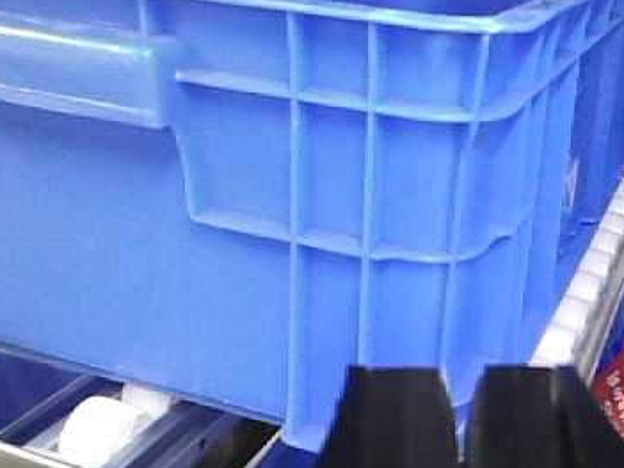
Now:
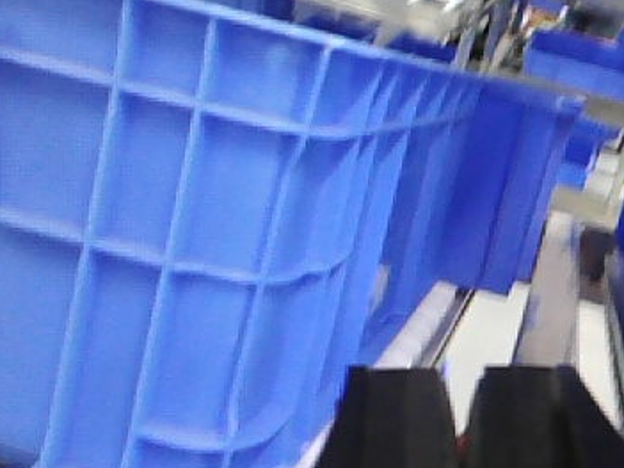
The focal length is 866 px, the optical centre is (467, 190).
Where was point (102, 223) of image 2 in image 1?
[303, 223]
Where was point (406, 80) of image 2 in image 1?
[570, 18]
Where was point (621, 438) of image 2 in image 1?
on the gripper
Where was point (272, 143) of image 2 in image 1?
[445, 132]
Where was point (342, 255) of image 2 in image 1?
[527, 207]
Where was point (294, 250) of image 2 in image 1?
[479, 221]
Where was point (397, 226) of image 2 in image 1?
[579, 143]
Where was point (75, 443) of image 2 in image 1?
[313, 408]
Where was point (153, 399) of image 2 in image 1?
hidden
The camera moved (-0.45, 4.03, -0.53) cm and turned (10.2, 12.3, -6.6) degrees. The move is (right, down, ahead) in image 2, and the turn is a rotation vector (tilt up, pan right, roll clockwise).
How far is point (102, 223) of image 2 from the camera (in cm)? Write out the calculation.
In image 1: (303, 223)
Lens distortion: small
Corrected for the turn = (303, 223) rotated by (-10.2, -12.3, 6.6) degrees = (80, 356)
Parallax in y = 356 - 223 = 133 px
Pixels from centre = 356 - 190 = 166 px
Depth = (focal length × move down - pixels from centre × move ahead) / parallax = (866 × 4.03 - 166 × (-0.53)) / 133 = (3489.98 - (-87.98)) / 133 = 3577.96 / 133 = 26.9 cm
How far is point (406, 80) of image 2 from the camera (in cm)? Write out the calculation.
In image 1: (570, 18)
Lens distortion: small
Corrected for the turn = (570, 18) rotated by (-10.2, -12.3, 6.6) degrees = (393, 177)
Parallax in y = 177 - 80 = 97 px
Pixels from centre = 177 - 190 = -13 px
Depth = (focal length × move down - pixels from centre × move ahead) / parallax = (866 × 4.03 - (-13) × (-0.53)) / 97 = (3489.98 - 6.89) / 97 = 3483.09 / 97 = 35.9 cm
